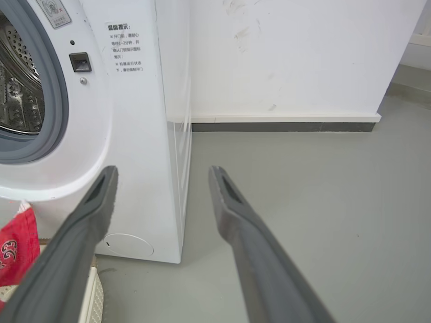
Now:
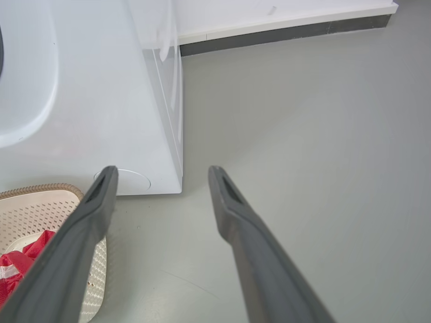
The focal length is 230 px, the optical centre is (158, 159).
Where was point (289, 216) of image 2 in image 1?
hidden
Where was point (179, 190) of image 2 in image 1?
[178, 260]
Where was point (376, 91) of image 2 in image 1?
[361, 189]
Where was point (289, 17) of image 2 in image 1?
[287, 115]
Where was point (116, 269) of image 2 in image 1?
out of view
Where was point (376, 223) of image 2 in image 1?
[357, 317]
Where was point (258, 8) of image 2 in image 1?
[261, 105]
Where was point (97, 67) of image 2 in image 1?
[134, 160]
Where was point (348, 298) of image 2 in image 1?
out of view
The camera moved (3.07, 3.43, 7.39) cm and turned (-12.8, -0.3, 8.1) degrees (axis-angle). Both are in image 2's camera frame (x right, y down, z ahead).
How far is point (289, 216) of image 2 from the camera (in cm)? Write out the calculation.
In image 1: hidden, so can't triangulate
Estimated depth ≈ 45.0 cm
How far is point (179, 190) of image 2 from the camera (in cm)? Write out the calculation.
In image 1: (178, 260)
Lens distortion: small
Without the rotation = (178, 260) rotated by (12.8, 0.3, -8.1) degrees = (187, 200)
Parallax in y = 200 - 190 = 10 px
Pixels from centre = 200 - 159 = 41 px
Depth = (focal length * move down - pixels from centre * move ahead) / parallax = (230 * 3.43 - 41 * 7.39) / 10 = (788.9 - 302.99) / 10 = 485.91 / 10 = 48.6 cm
